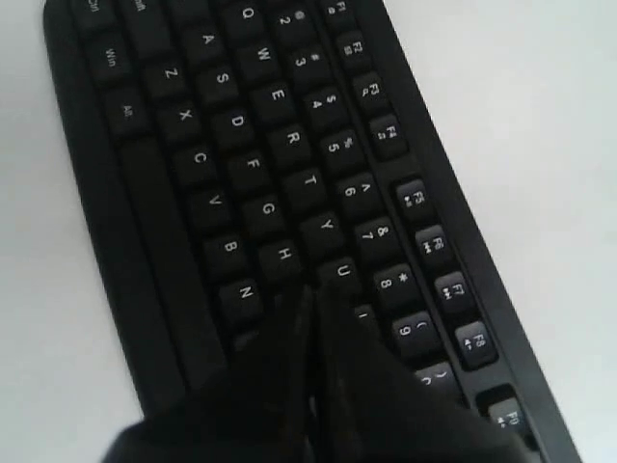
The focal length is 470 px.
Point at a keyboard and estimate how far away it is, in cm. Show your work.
Location: (255, 149)
Endpoints: (107, 294), (458, 186)
Size in the image = sqrt((458 - 107)**2 + (294 - 186)**2) = 367 px
True size ~ 14.0 cm
Distance = focal length * true size / size in the image = 470 * 14.0 / 367 = 17.9 cm
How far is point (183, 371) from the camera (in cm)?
17.3
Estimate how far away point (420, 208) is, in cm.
17.8
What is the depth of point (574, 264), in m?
0.19
